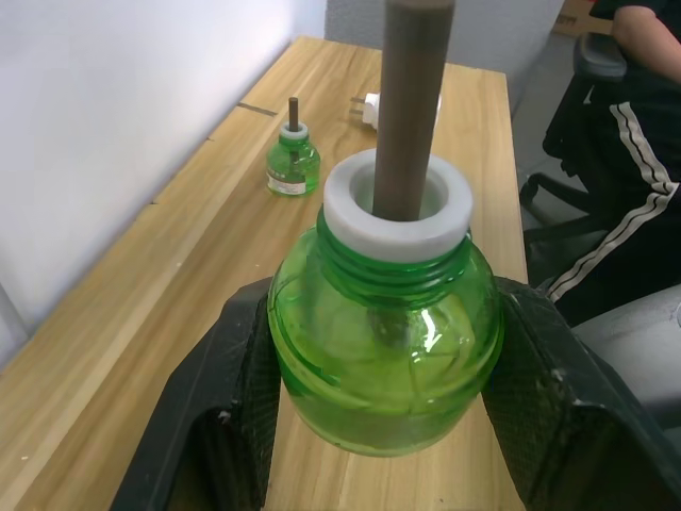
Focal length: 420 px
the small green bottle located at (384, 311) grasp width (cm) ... 4
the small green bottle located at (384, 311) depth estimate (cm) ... 7
